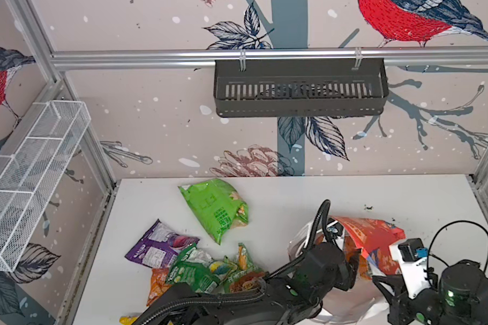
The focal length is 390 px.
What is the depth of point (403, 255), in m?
0.623
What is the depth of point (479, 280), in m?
0.530
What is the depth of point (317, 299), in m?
0.715
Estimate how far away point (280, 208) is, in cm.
113.3
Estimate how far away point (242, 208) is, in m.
1.093
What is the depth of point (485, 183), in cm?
124.8
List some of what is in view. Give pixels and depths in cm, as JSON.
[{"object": "bright green chips bag", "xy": [221, 208], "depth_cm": 106.4}]
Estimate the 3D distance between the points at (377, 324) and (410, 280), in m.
0.123
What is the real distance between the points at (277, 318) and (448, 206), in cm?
77.9
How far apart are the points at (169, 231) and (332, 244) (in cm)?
50.3
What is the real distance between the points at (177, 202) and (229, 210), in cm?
16.7
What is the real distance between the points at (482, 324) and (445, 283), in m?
0.069
